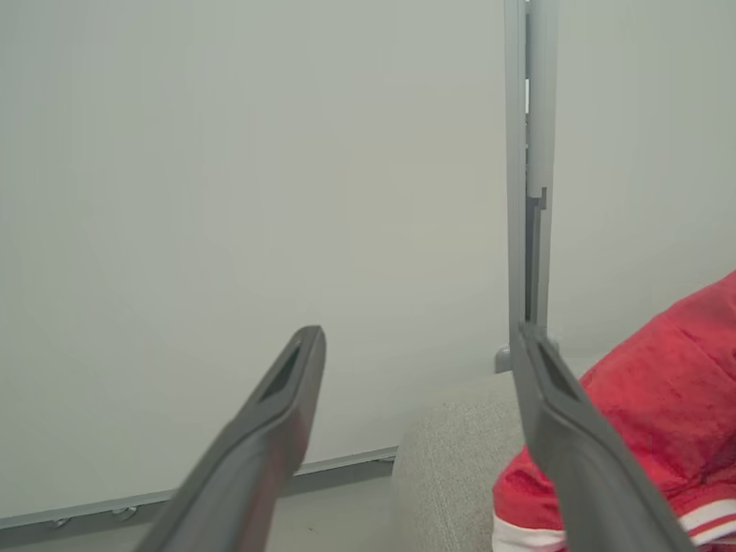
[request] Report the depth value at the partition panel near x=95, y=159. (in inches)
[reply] 24 inches.
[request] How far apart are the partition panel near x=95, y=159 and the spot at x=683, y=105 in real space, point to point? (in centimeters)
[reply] 83 centimeters.
